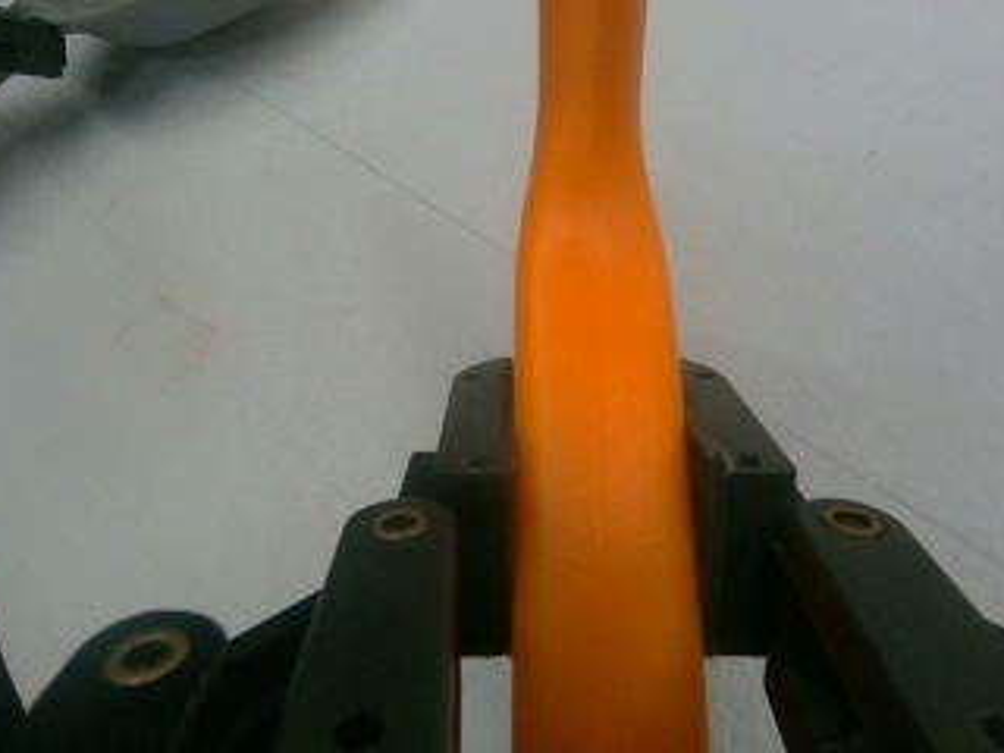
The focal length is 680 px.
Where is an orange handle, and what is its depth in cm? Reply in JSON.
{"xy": [610, 651], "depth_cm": 7.4}
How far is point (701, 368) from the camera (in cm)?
10.5
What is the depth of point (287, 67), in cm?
31.8
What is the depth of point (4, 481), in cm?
24.4
